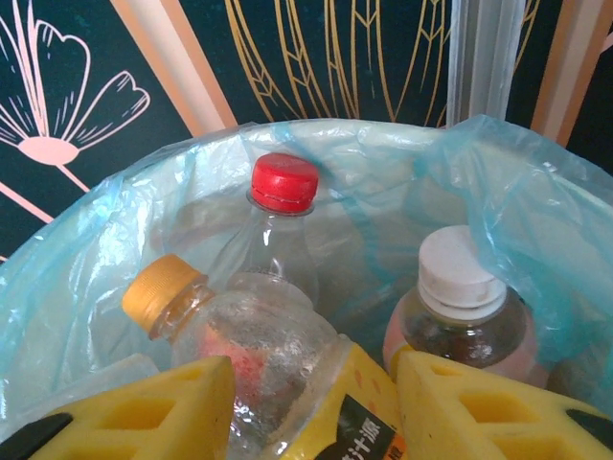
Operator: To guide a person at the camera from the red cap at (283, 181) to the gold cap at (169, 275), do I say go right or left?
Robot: Left
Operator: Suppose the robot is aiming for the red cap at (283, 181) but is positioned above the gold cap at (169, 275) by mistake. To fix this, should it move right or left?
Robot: Right
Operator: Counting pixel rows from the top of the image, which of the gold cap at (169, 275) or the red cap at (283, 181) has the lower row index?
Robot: The red cap
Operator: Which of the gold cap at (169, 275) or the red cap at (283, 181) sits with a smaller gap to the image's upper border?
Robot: The red cap
